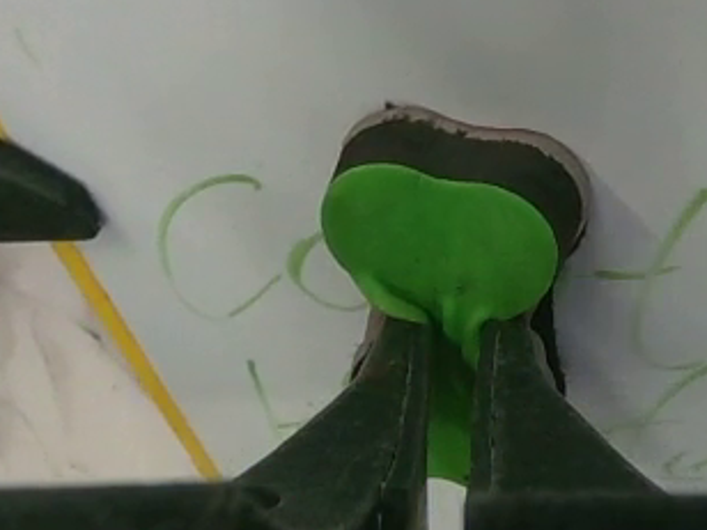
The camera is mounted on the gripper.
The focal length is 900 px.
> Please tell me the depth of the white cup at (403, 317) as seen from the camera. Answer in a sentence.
There isn't a white cup in this view.
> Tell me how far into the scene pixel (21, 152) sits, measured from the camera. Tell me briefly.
About 0.183 m.
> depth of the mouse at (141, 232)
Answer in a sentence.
I can't answer that: there isn't a mouse in the photo.
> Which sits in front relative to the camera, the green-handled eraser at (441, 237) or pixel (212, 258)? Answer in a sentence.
Pretty sure it's the green-handled eraser at (441, 237).
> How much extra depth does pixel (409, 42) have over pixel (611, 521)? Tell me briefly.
About 0.094 m further away.
